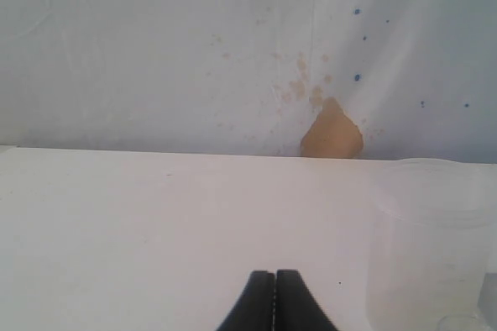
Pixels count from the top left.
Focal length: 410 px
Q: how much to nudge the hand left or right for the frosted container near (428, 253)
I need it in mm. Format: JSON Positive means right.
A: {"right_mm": 114}
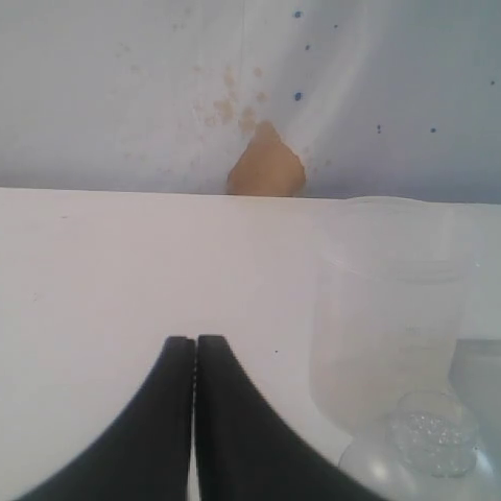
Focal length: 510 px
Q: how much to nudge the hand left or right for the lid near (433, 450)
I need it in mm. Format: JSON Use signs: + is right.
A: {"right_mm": 128}
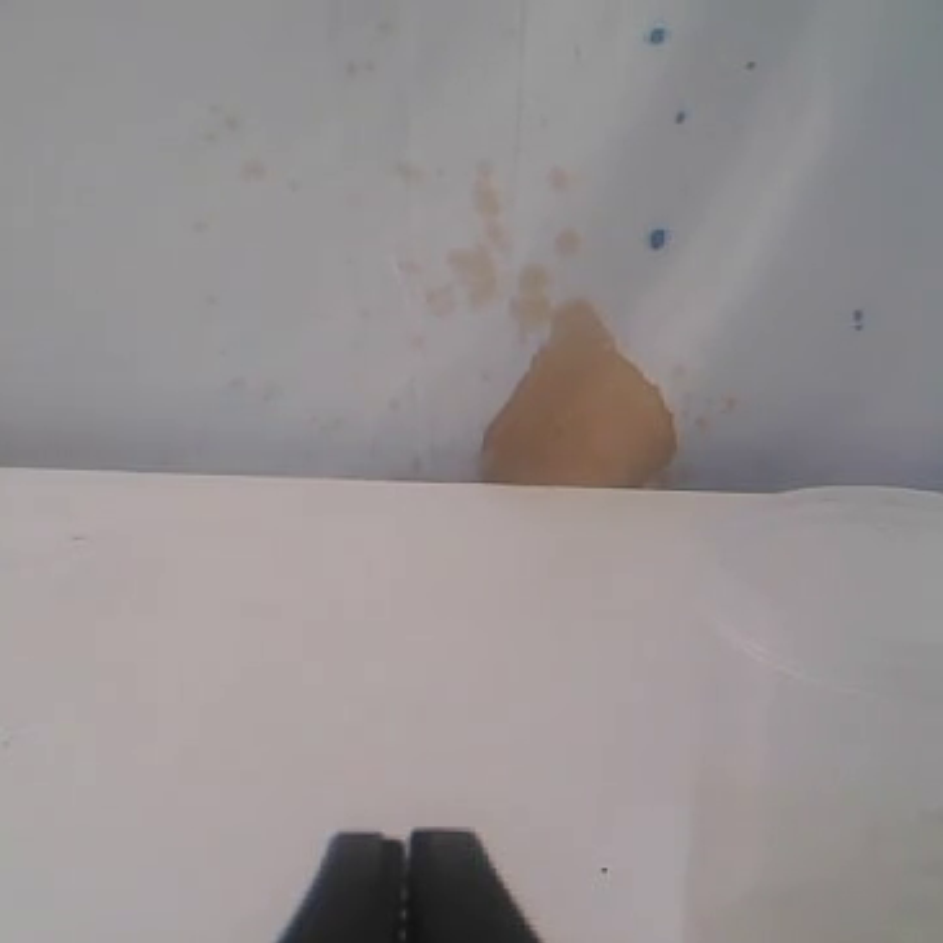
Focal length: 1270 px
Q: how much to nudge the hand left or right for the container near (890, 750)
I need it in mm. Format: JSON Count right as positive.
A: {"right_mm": 115}
